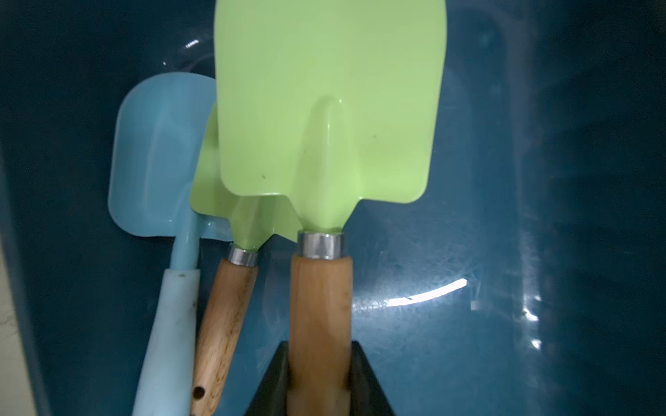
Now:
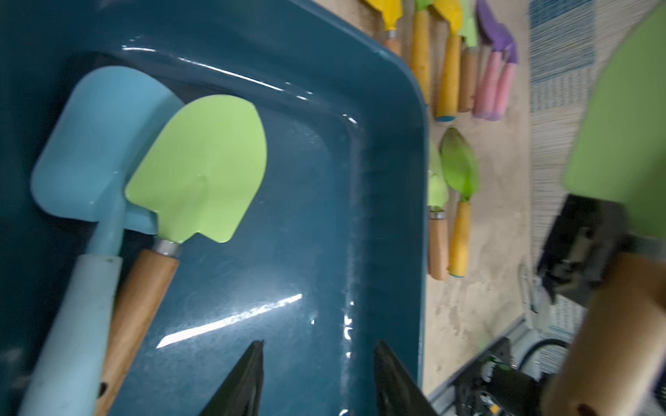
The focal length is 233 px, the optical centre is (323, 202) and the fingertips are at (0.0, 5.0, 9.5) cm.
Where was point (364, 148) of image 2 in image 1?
[539, 38]
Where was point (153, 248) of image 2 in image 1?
[228, 256]
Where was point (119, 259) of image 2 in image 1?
[195, 271]
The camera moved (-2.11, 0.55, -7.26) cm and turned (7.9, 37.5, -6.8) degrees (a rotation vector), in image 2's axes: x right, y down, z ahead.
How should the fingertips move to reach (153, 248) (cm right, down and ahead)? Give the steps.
Same point in image 1: (228, 256)
Lens distortion: small
With the camera's turn undone = (228, 256) rotated by (-7.9, -37.5, 6.8) degrees = (-117, 320)
Disparity in x = -117 - 153 = -270 px
Pixels from centre = -117 - 323 = -440 px
Depth = (focal length * move right - pixels from centre * move ahead) / disparity = (233 * (-2.11) - (-440) * (-7.26)) / (-270) = (-491.63 - 3194.4) / (-270) = -3686.03 / (-270) = 13.7 cm
Right of the camera: about -10.0 cm
Down from the camera: about 2.5 cm
From the fingertips = (right, down, depth) - fingertips = (-10.0, 2.5, 13.7) - (0.0, 5.0, 9.5) = (-10.0, -2.5, 4.2) cm
Between the fingers? no
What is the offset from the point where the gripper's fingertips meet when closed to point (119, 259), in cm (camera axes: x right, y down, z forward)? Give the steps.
Same point in image 1: (195, 271)
Lens distortion: small
With the camera's turn undone = (195, 271) rotated by (-7.9, -37.5, 6.8) degrees = (-286, 372)
Disparity in x = -286 - 119 = -405 px
Pixels from centre = -286 - 323 = -609 px
Depth = (focal length * move right - pixels from centre * move ahead) / disparity = (233 * (-2.11) - (-609) * (-7.26)) / (-405) = (-491.63 - 4421.34) / (-405) = -4912.97 / (-405) = 12.1 cm
Right of the camera: about -10.6 cm
Down from the camera: about 2.8 cm
From the fingertips = (right, down, depth) - fingertips = (-10.6, 2.8, 12.1) - (0.0, 5.0, 9.5) = (-10.6, -2.2, 2.6) cm
Between the fingers? no
